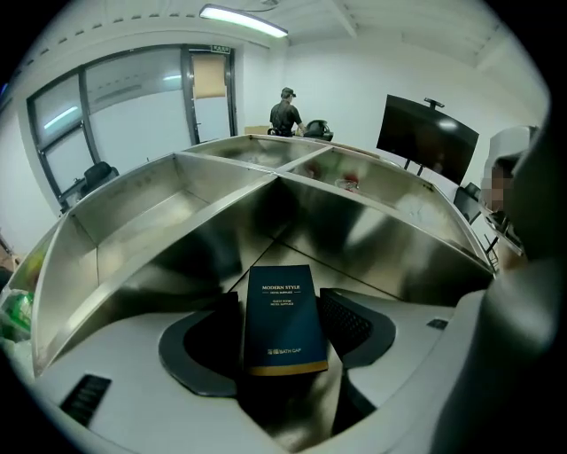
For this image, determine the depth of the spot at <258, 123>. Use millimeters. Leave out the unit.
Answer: 2638
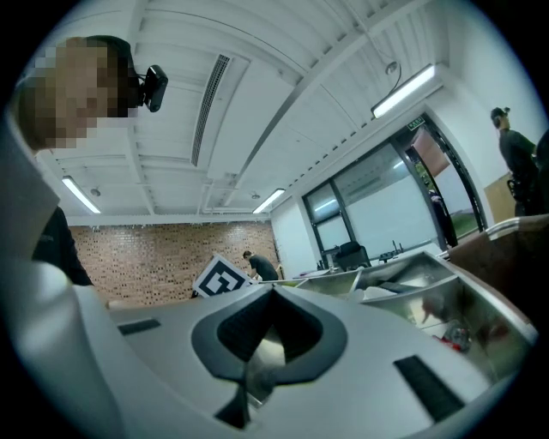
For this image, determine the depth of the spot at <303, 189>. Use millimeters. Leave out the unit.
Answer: 3522
